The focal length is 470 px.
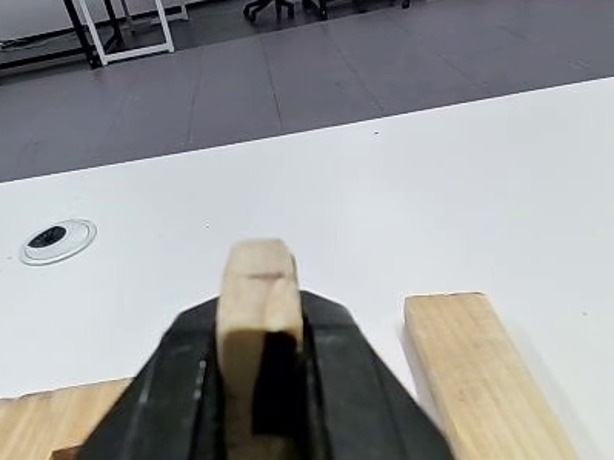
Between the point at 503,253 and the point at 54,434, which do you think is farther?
the point at 503,253

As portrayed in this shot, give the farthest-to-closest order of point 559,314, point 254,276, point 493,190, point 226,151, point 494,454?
point 226,151, point 493,190, point 559,314, point 494,454, point 254,276

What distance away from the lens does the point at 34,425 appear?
17.7cm

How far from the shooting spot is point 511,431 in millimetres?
157

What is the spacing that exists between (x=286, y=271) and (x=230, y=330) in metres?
0.02

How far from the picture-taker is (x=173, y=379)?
6.2 centimetres

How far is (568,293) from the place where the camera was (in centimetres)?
22.7

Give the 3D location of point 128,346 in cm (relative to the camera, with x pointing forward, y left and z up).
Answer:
(23.0, 9.1, -6.0)

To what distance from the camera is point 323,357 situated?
2.60 inches

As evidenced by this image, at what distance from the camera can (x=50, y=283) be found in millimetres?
285

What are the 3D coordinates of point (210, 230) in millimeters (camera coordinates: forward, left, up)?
(309, 65, 0)

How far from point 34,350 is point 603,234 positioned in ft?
1.01

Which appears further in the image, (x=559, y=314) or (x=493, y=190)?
(x=493, y=190)

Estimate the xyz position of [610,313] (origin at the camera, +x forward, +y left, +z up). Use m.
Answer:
(0.215, -0.134, -0.037)

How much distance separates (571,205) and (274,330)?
26.6 cm

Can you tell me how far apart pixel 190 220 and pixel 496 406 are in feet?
0.74

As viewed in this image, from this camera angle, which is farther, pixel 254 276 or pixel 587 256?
pixel 587 256

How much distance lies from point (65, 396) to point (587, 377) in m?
0.21

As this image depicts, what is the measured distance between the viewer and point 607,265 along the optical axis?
238 mm

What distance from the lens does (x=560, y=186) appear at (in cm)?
29.6

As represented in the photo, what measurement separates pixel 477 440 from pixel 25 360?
0.22 metres

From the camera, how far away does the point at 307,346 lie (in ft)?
0.23

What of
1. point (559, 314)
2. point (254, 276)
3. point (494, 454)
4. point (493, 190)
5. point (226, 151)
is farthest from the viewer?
point (226, 151)
